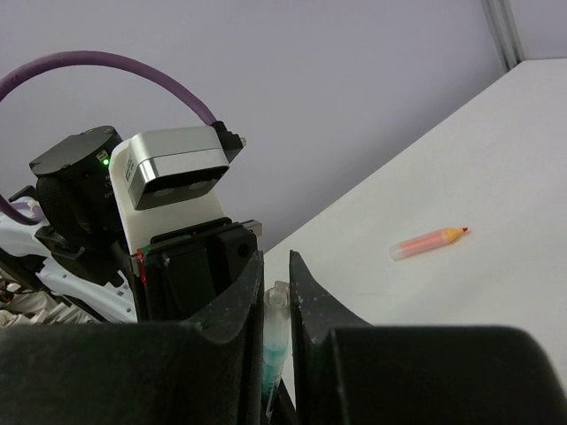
How far away from the viewer does the point at [165, 162] sit (centimeters)?
Answer:
15.0 centimetres
Let me know the depth of the point at [514, 178]. (Unit: centimeters)
Answer:
46.9 centimetres
distance camera the point at [361, 373]
(Unit: centimeters)
Answer:
3.5 centimetres
Find the difference in distance from the camera, the point at [353, 140] versus the point at [371, 382]. (Unit: centimeters)
Answer:
70.3 centimetres
How far is the point at [353, 140] away from the point at [460, 243] (centimeters)?
Answer:
36.3 centimetres
Distance of the point at [460, 243] from the lens (centimeters)?
Answer:
43.8 centimetres
What depth does the camera see the point at [402, 237] at (centimeters)?
Answer:
51.0 centimetres
